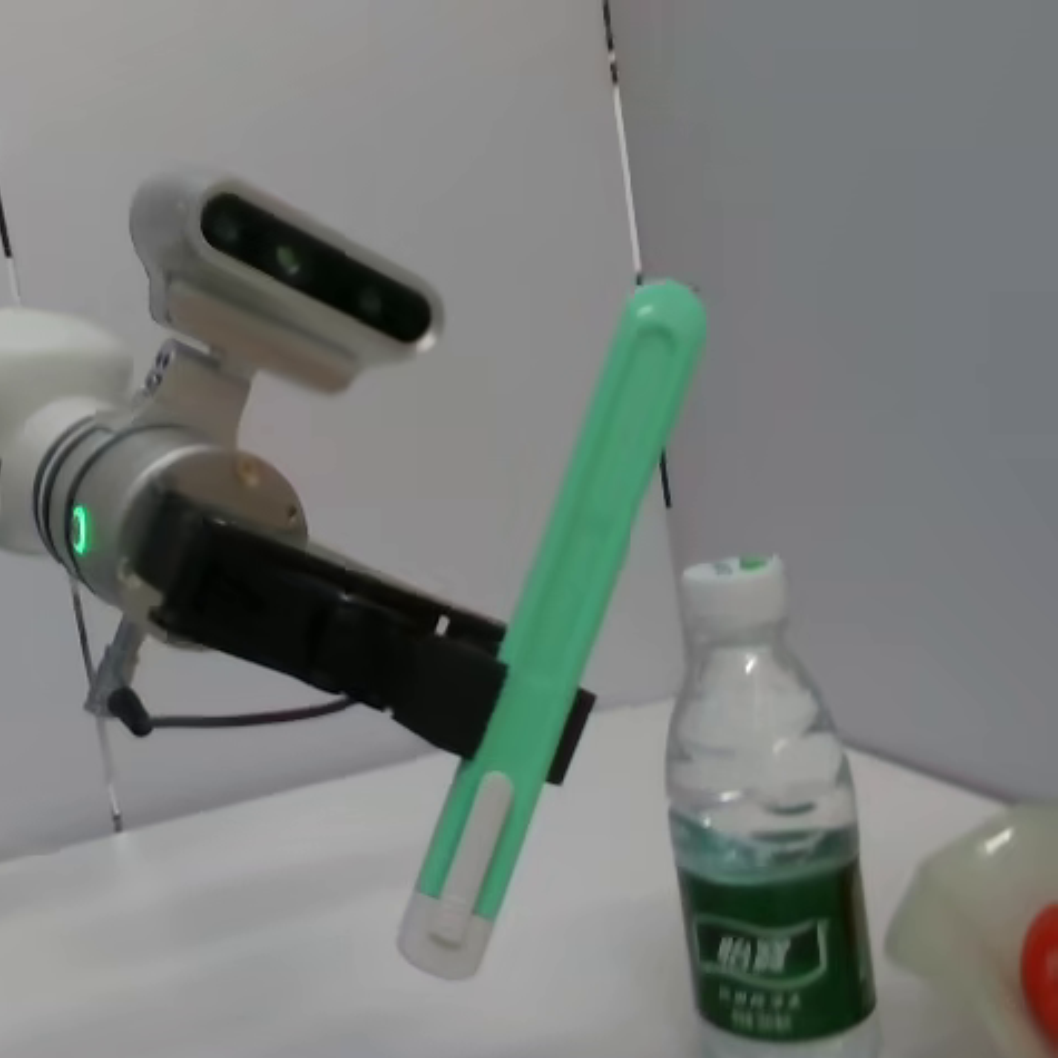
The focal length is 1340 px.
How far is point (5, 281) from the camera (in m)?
0.799
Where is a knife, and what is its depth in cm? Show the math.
Position in the image: (557, 671)
Edge pixels: (516, 614), (593, 642)
Span in pixels = √((593 − 516)² + (642 − 614)²) = 82 px
Physical span ≈ 2.1 cm
Distance = focal length × physical span / span in pixels = 1340 × 2.1 / 82 = 34.3 cm
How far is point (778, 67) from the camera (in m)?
0.725
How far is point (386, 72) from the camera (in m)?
0.842
